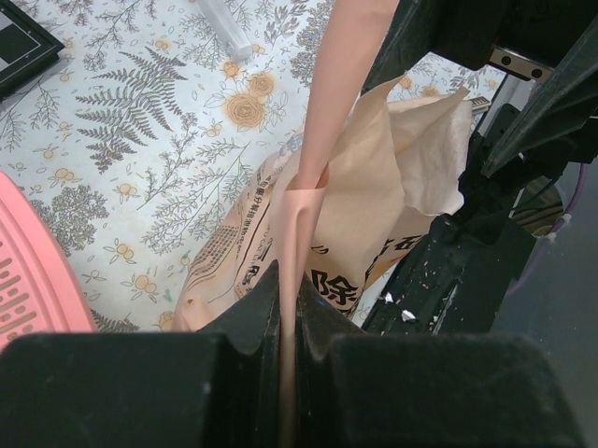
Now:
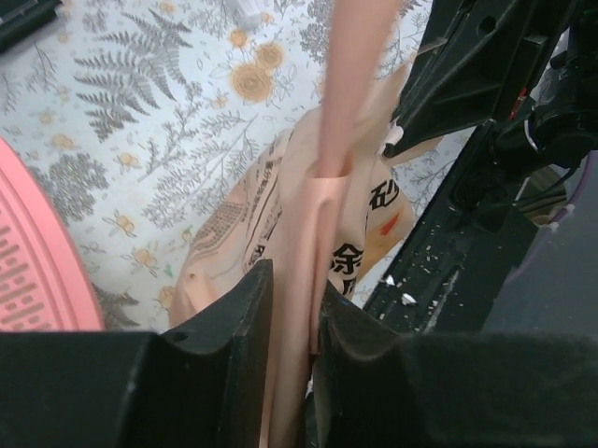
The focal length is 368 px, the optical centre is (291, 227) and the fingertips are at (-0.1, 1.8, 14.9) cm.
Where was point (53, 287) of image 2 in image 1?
[53, 315]
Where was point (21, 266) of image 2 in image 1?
[21, 296]
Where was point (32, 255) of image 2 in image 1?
[32, 284]
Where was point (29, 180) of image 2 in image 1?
[30, 212]
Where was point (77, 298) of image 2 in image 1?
[76, 325]
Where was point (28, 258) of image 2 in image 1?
[29, 287]
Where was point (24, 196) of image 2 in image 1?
[26, 228]
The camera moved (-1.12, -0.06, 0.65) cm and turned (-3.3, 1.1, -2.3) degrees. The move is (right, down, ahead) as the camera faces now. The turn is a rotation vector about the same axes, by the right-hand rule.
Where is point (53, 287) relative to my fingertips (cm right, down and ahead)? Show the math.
Match in image 1: (53, 315)
Lens distortion: small, but the parallax is too slight for a reliable depth
Depth ≈ 22.7 cm
Right of the camera ≈ -14.9 cm
Down from the camera ≈ 3.7 cm
Offset = (right, down, depth) − fingertips = (-14.9, 3.7, 22.7) − (-0.1, 1.8, 14.9) = (-14.8, 1.9, 7.8) cm
Would the fingertips close on that exact spot? no
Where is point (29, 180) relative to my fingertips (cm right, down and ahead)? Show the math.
Match in image 1: (30, 212)
Lens distortion: small
Corrected for the turn = (30, 212) rotated by (3.3, -1.1, 2.3) degrees = (19, 180)
Shift in x = 19 − 29 = -10 px
Pixels from centre = 19 − 291 = -272 px
Depth = (focal length × move right − pixels from centre × move ahead) ÷ shift = (368 × (-1.12) − (-272) × 0.65) ÷ (-10) = (-412.16 − (-176.8)) ÷ (-10) = -235.36 ÷ (-10) = 23.5 cm
Right of the camera ≈ -17.0 cm
Down from the camera ≈ -3.0 cm
Offset = (right, down, depth) − fingertips = (-17.0, -3.0, 23.5) − (-0.1, 1.8, 14.9) = (-16.9, -4.8, 8.6) cm
Would the fingertips close on that exact spot? no
